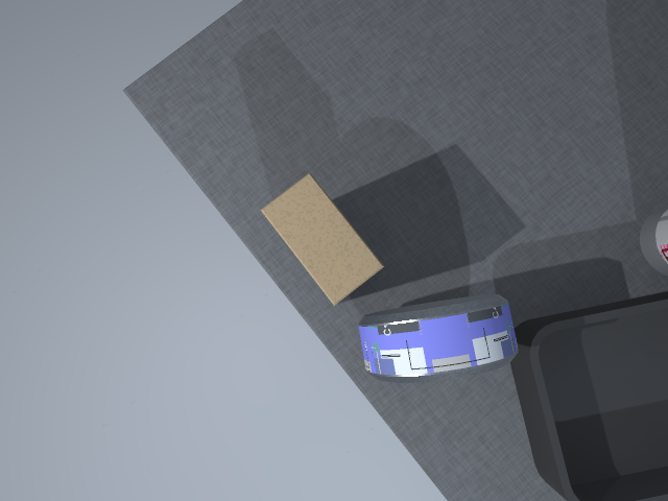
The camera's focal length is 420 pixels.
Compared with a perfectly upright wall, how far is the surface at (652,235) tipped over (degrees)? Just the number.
1
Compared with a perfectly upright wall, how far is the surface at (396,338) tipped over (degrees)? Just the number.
52
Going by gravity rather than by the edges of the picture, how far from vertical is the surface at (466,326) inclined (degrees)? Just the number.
81
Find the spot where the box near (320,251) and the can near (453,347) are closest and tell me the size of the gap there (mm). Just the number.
15
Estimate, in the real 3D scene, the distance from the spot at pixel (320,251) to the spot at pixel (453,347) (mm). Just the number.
79
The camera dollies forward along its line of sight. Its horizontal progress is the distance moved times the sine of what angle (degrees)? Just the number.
7
